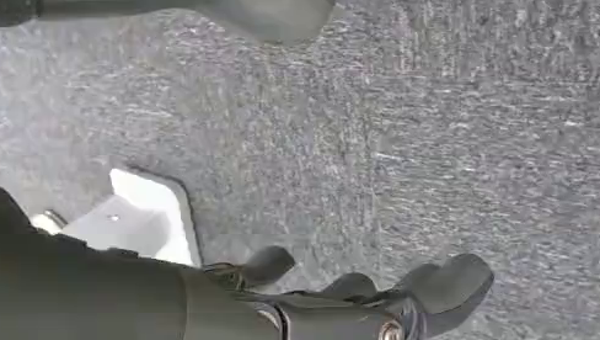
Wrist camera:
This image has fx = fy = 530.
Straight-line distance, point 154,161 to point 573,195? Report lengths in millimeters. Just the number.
759
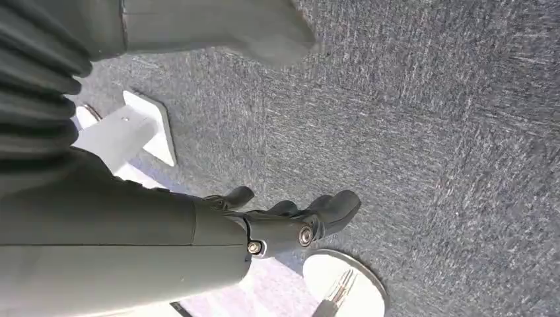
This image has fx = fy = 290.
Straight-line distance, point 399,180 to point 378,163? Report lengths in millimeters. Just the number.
35
